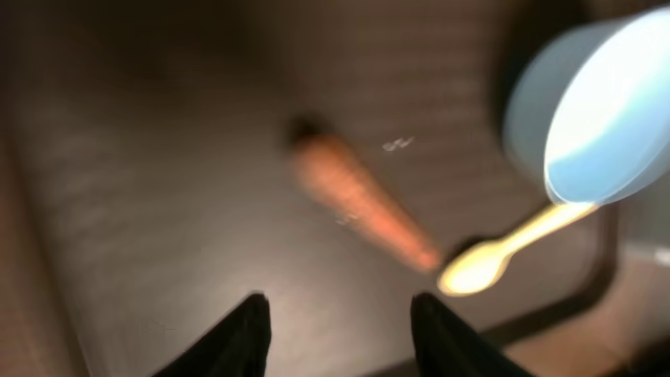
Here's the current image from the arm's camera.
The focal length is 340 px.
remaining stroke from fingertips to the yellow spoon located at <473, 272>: 126 millimeters
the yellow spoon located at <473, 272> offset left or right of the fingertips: 101 millimeters right
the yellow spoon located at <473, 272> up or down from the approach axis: down
